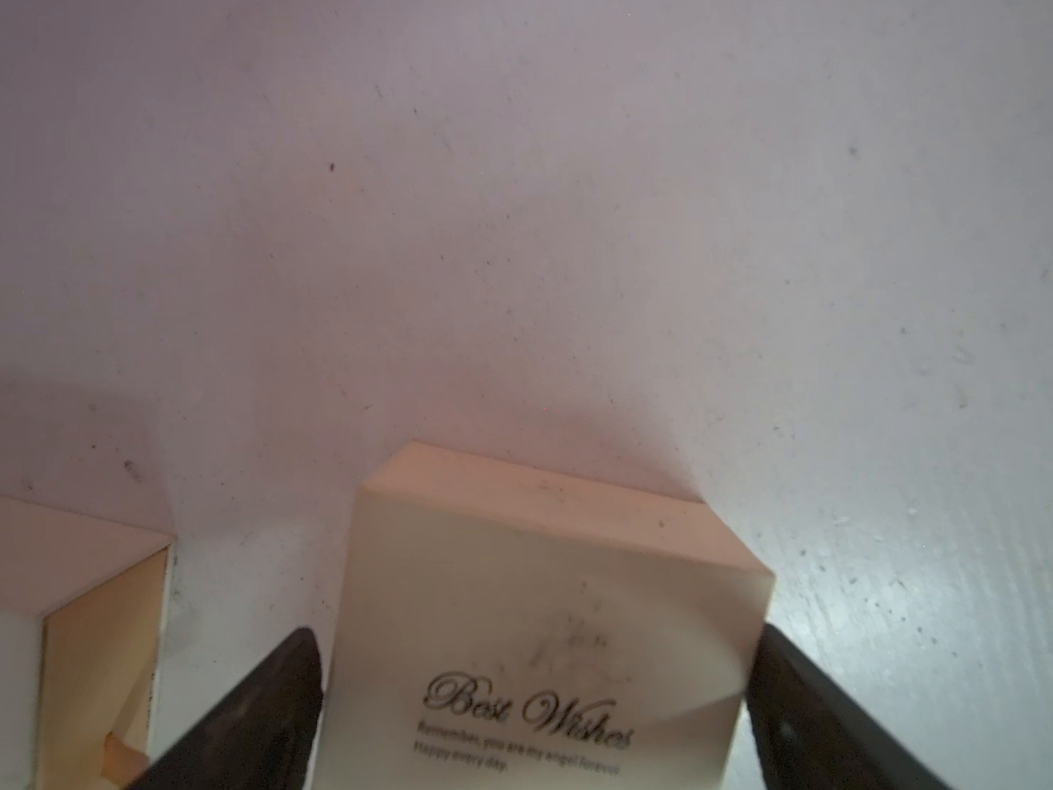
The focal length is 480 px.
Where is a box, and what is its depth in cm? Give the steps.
Pixel: (553, 607)
Edges: (337, 629), (742, 692)
Size in the image = √((742 - 337)² + (692 - 629)²) = 410 px
True size ≈ 7.7 cm
Depth = focal length · true size / size in the image = 480 · 7.7 / 410 = 9.0 cm
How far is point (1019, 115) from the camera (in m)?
0.107
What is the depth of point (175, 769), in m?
0.064
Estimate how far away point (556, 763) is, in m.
0.090
